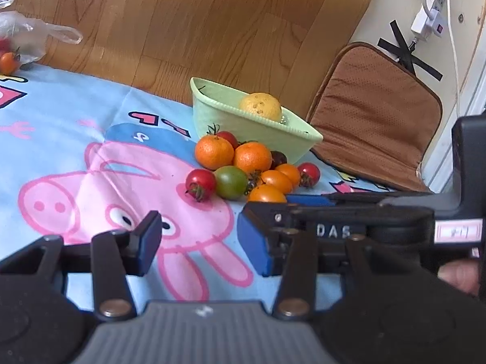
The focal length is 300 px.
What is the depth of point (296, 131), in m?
0.336
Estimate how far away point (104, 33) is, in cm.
47.7
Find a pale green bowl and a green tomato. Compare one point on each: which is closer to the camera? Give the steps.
Pale green bowl: at (206, 115), depth ≈ 33.6 cm
Green tomato: at (231, 179), depth ≈ 25.0 cm
Compare the depths: 25.0 < 33.6
Answer: green tomato
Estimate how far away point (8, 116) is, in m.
0.246
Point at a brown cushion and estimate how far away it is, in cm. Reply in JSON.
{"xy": [377, 118], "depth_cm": 56.2}
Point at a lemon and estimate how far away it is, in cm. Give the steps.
Pixel: (260, 104)
Edges: (243, 98), (281, 111)
Apparent size = sqrt((281 - 243)^2 + (111 - 98)^2) = 40 px
True size ≈ 6.2 cm
Depth = focal length * true size / apparent size = 300 * 6.2 / 40 = 46.5 cm
